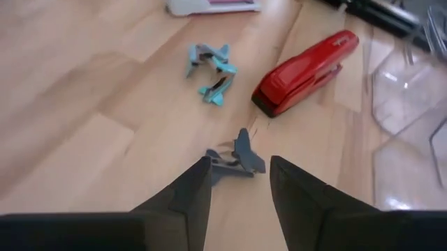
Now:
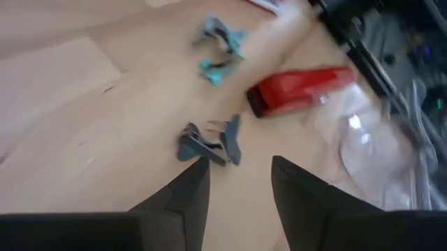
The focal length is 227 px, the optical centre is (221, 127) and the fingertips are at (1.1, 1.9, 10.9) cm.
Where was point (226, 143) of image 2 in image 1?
[240, 159]
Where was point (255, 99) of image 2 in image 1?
[262, 101]
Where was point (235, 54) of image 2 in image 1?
[223, 71]
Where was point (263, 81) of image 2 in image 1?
[262, 81]
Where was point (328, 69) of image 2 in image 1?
[324, 41]
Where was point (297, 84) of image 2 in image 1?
[298, 70]
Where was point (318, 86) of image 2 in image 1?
[322, 62]
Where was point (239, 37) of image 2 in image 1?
[225, 52]
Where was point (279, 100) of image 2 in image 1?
[283, 93]
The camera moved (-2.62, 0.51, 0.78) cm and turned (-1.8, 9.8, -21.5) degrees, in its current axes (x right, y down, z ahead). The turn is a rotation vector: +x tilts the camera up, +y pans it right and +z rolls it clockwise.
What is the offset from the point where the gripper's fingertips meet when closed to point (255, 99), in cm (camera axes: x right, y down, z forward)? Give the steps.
Match in image 1: (262, 101)
Lens distortion: small
With the camera's turn undone = (262, 101) rotated by (1.8, -9.8, 21.5) degrees = (232, 104)
Parallax in x = 232 − 255 = -23 px
Pixels from centre = 232 − 221 = 11 px
Depth = (focal length × move right − pixels from centre × move ahead) / parallax = (227 × (-2.62) − 11 × 0.78) / (-23) = (-594.74 − 8.58) / (-23) = -603.32 / (-23) = 26.2 cm
Right of the camera = (x − centre x) × depth / focal length = (255 − 221) × 26.2 / 227 = 3.9 cm
Down from the camera = (y − centre y) × depth / focal length = (99 − 127) × 26.2 / 227 = -3.2 cm
Offset = (right, down, depth) − fingertips = (3.9, -3.2, 26.2) − (1.1, 1.9, 10.9) = (2.8, -5.1, 15.3) cm
Between the fingers? no
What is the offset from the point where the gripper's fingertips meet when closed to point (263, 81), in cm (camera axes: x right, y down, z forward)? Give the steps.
Match in image 1: (262, 81)
Lens distortion: small
With the camera's turn undone = (262, 81) rotated by (1.8, -9.8, 21.5) degrees = (239, 86)
Parallax in x = 239 − 263 = -24 px
Pixels from centre = 239 − 221 = 18 px
Depth = (focal length × move right − pixels from centre × move ahead) / parallax = (227 × (-2.62) − 18 × 0.78) / (-24) = (-594.74 − 14.04) / (-24) = -608.78 / (-24) = 25.4 cm
Right of the camera = (x − centre x) × depth / focal length = (263 − 221) × 25.4 / 227 = 4.7 cm
Down from the camera = (y − centre y) × depth / focal length = (81 − 127) × 25.4 / 227 = -5.1 cm
Offset = (right, down, depth) − fingertips = (4.7, -5.1, 25.4) − (1.1, 1.9, 10.9) = (3.6, -7.0, 14.5) cm
Between the fingers? no
